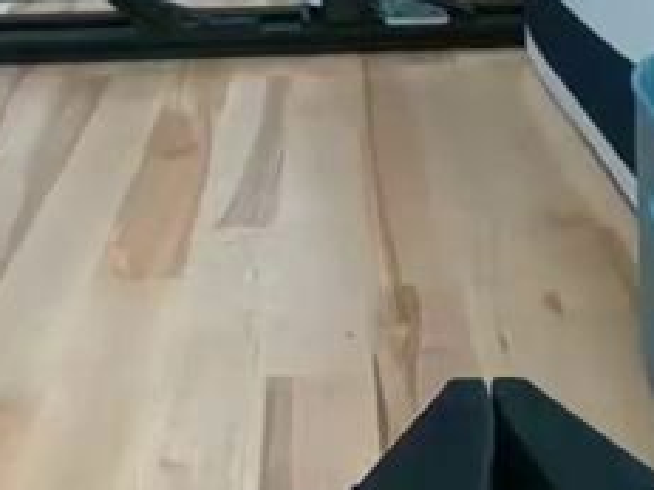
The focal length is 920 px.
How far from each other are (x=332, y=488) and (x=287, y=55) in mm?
467

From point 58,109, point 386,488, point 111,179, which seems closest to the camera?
point 386,488

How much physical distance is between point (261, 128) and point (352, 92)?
8.4 centimetres

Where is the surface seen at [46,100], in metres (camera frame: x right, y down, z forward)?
(-0.192, -0.099, 0.665)

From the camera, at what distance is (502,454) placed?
88 mm

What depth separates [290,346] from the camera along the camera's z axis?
396mm

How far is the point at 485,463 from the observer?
0.263ft

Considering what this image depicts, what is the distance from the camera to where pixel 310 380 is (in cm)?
37.4

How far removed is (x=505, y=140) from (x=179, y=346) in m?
0.264

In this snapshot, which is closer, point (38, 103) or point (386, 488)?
point (386, 488)

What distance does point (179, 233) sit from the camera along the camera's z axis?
0.487m

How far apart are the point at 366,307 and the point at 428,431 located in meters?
0.331

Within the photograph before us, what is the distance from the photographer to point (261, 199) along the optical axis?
515mm

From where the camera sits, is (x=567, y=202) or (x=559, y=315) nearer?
(x=559, y=315)

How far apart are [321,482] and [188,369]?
8.9 cm

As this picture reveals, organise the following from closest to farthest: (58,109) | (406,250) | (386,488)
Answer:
1. (386,488)
2. (406,250)
3. (58,109)

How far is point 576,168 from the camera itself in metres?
0.531

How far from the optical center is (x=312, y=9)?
74.7 cm

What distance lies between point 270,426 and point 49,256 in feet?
0.587

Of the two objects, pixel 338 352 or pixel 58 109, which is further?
pixel 58 109

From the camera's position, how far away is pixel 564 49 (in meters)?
0.536

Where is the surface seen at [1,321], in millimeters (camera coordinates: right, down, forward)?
(-143, 34, 425)

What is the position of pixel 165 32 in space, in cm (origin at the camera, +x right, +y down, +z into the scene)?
(-12.3, -16.4, 73.8)
